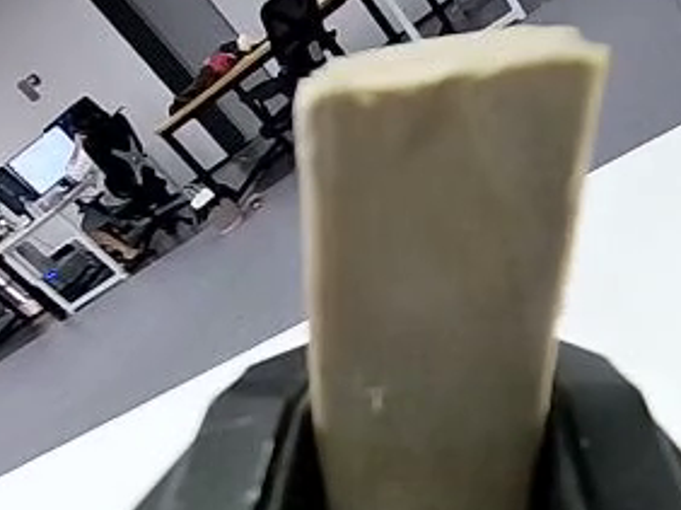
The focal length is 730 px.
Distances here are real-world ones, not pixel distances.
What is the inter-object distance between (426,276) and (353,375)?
12 mm

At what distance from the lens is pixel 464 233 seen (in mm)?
62

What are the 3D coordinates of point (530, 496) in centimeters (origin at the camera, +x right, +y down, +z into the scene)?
(1.9, 2.4, 7.1)

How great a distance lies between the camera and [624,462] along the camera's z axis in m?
0.063

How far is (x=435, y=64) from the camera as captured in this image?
0.060m

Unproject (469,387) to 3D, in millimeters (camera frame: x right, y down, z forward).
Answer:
(12, 12, 67)

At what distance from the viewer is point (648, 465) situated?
6.2 cm

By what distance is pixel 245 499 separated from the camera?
6.4cm

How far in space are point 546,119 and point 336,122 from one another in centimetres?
1.7

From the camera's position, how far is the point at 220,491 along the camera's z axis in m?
0.065

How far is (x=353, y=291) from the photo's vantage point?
0.213 ft

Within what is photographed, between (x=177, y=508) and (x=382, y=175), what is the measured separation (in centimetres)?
3.3

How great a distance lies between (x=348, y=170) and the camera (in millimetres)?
61

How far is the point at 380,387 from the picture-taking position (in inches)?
2.67

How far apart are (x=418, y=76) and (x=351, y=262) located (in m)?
0.017

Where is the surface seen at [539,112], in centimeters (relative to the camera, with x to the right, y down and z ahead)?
(1.6, -1.2, 5.8)
